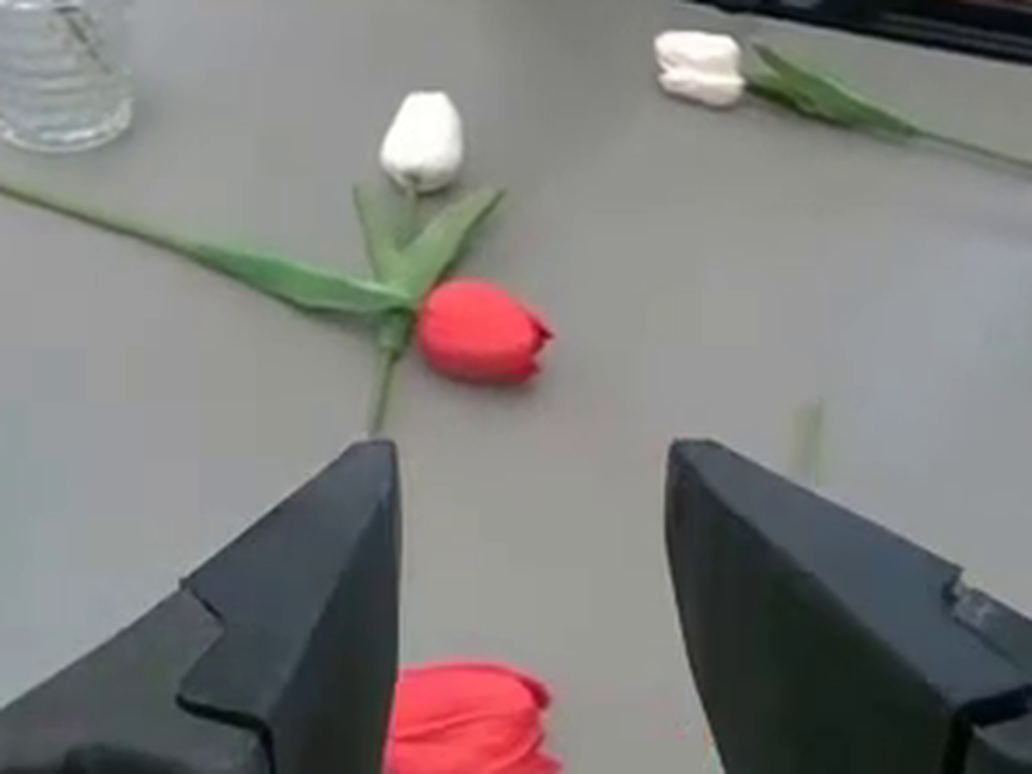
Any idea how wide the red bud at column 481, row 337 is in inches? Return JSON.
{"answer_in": 1.8}

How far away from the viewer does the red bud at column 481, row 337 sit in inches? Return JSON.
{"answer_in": 15.7}

